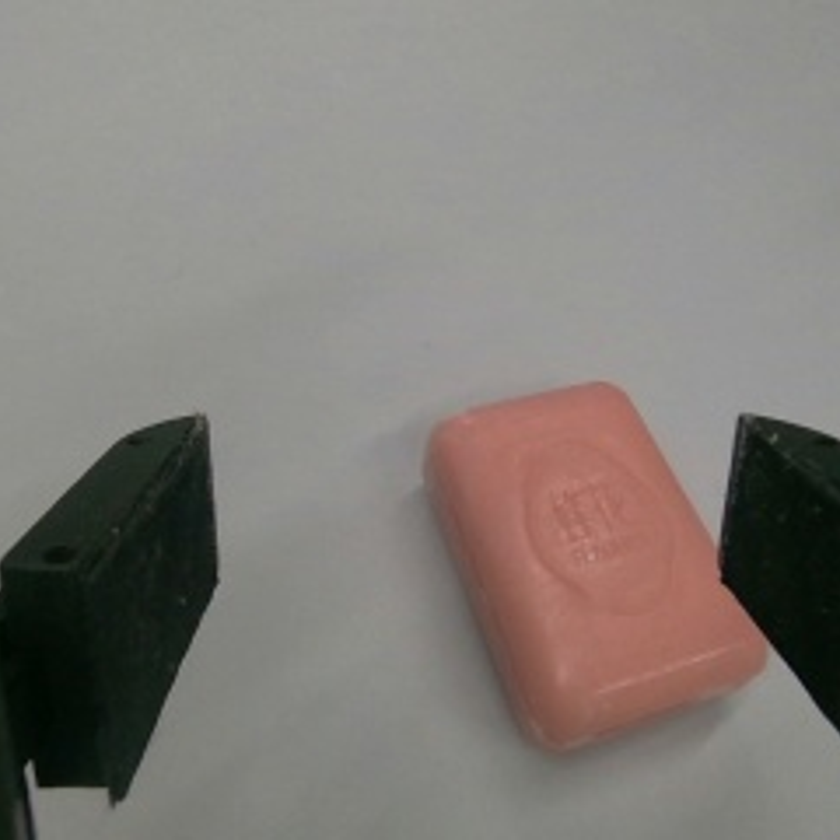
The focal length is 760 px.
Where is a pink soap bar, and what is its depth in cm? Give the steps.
Location: (621, 638)
Edges: (529, 395), (653, 711)
Size in pixels = sqrt((653 - 529)**2 + (711 - 395)**2) = 339 px
Actual size ~ 7.5 cm
Depth = focal length * actual size / size in pixels = 760 * 7.5 / 339 = 16.8 cm
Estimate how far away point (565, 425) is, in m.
0.18
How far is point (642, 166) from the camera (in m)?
0.29
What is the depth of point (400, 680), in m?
0.17
